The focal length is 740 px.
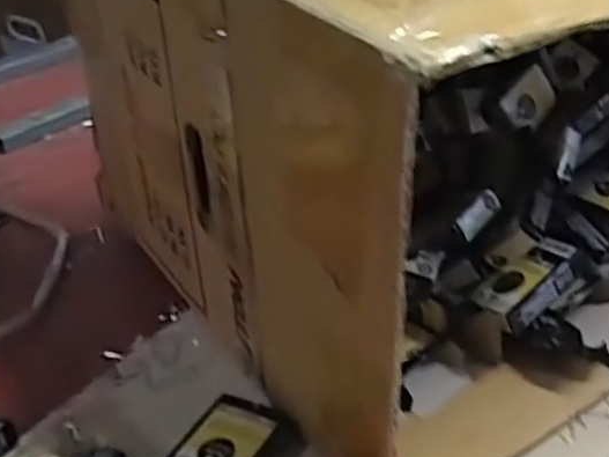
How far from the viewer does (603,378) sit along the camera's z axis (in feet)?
1.754

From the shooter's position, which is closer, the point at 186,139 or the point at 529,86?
the point at 186,139

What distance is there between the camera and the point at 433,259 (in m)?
0.556

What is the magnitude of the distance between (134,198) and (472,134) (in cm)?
30.1

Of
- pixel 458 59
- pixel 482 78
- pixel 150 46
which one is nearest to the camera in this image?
pixel 458 59

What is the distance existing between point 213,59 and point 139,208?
0.279m

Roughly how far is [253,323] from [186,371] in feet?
0.293

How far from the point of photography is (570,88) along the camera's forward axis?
701 mm

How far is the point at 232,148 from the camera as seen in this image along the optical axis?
1.517ft

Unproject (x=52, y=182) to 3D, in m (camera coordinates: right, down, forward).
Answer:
(-0.265, -0.051, 0.878)

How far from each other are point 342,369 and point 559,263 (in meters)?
0.215

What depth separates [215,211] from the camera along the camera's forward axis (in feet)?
1.717

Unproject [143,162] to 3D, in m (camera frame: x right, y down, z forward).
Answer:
(-0.123, -0.053, 0.627)

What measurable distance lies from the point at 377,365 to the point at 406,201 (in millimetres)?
105

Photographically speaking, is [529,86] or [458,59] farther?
[529,86]

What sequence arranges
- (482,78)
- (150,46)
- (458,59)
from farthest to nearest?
(482,78) > (150,46) > (458,59)

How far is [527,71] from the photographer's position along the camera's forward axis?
25.47 inches

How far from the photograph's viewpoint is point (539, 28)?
323mm

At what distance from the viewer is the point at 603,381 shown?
1.747ft

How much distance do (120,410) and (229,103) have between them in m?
0.250

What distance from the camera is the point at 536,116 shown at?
0.648 metres

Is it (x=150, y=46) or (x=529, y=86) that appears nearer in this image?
(x=150, y=46)

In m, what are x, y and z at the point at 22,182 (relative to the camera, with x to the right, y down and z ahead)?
(-0.298, -0.052, 0.887)
